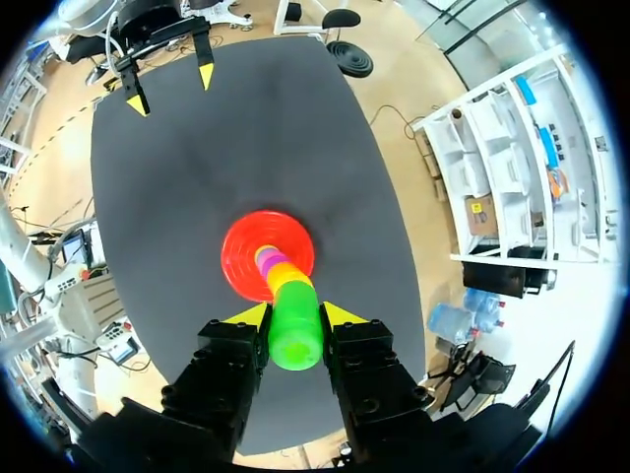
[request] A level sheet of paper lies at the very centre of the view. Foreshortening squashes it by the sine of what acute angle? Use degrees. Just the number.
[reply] 75
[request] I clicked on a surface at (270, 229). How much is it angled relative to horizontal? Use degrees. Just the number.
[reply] 4
